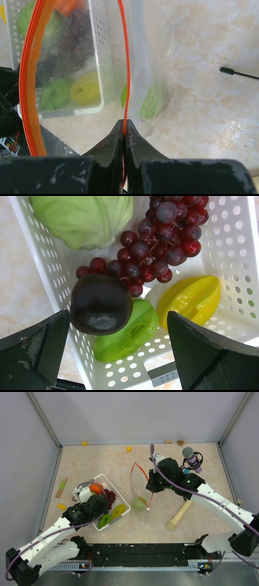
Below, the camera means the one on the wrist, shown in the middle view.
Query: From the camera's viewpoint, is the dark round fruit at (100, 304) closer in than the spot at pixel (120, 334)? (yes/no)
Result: yes
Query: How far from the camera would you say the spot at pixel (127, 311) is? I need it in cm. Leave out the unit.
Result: 16.5
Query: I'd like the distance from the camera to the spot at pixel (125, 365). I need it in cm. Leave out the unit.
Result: 21.1
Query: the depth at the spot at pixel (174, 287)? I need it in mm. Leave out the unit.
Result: 243
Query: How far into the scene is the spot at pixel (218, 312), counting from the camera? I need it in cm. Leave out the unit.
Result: 26.2
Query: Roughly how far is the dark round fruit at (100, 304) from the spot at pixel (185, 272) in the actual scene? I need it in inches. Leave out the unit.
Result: 6.1
